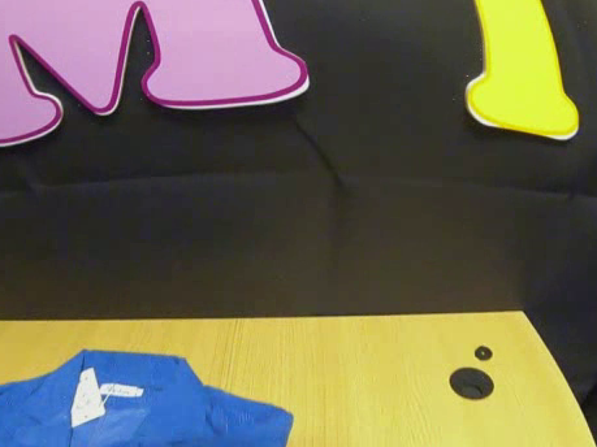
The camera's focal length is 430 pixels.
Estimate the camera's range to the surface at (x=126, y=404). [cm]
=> 38.0 centimetres, roughly.
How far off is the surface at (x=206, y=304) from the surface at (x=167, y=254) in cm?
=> approx 10.2 centimetres
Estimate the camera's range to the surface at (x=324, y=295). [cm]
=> That's 53.2 centimetres.
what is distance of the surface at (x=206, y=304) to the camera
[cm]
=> It's roughly 53.5 centimetres from the lens.
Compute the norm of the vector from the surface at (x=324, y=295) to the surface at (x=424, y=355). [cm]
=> The distance is about 15.5 centimetres.
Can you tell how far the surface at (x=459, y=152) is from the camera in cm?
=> Somewhere near 41.9 centimetres.
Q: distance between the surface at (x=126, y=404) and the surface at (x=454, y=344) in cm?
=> Straight line: 41.1 centimetres.
